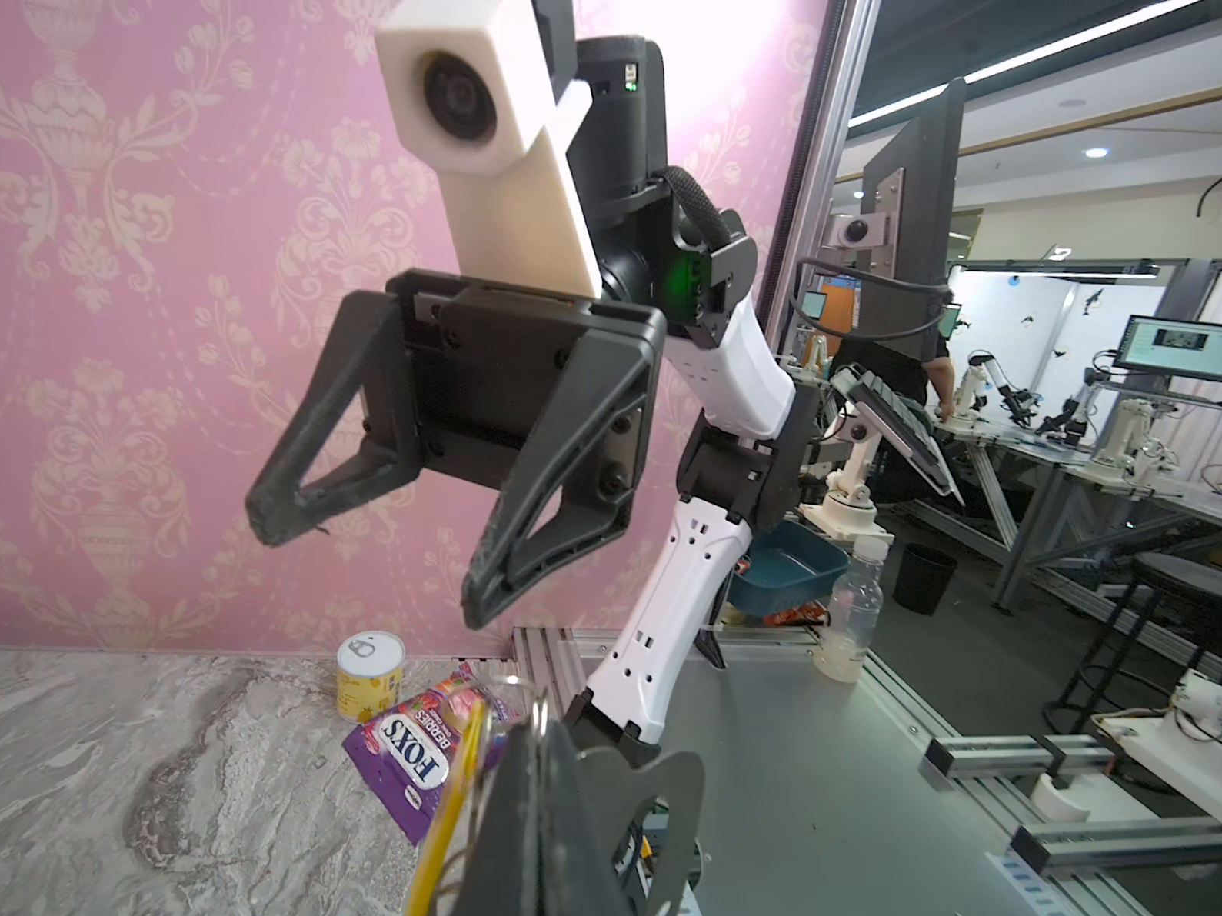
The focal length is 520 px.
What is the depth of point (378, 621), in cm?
74.6
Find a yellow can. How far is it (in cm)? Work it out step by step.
Location: (369, 658)
Endpoints: (337, 677), (401, 677)
Size in the image = 401 - 337 = 64 px
Physical size ≈ 6.9 cm
Distance = focal length * physical size / size in the image = 520 * 6.9 / 64 = 56.1 cm
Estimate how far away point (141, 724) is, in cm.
54.3
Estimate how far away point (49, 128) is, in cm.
52.6
